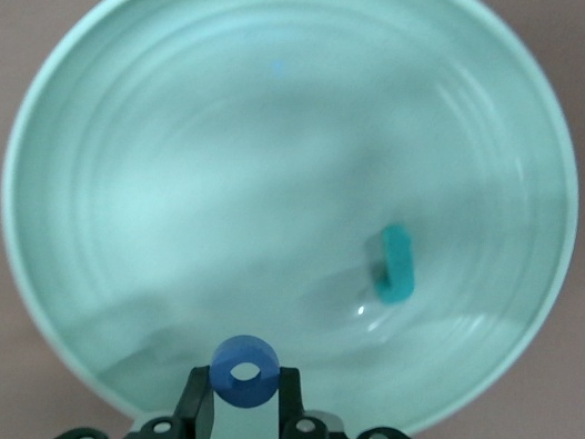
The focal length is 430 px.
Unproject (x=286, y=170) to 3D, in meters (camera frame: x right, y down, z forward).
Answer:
(-0.002, -0.018, 0.159)

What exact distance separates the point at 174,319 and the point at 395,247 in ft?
0.32

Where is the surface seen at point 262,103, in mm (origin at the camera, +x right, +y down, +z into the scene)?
(-10, -40, 149)

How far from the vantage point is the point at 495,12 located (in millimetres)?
146

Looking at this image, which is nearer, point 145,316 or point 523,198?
point 523,198

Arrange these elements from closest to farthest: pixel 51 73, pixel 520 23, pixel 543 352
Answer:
pixel 51 73
pixel 520 23
pixel 543 352

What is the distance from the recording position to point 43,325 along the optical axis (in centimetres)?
15.8

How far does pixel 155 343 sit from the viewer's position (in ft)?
0.60

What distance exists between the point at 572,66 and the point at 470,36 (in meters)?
0.05

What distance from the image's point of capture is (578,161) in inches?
6.59

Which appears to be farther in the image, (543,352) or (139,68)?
(543,352)

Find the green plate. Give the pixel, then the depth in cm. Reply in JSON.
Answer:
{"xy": [134, 125], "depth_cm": 14.9}

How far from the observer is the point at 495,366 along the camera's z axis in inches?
6.76

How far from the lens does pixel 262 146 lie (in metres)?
0.15

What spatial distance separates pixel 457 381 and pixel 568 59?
128 millimetres

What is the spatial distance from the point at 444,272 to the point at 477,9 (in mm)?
95

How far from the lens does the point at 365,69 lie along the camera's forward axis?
144 millimetres

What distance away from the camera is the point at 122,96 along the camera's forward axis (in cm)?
14.2
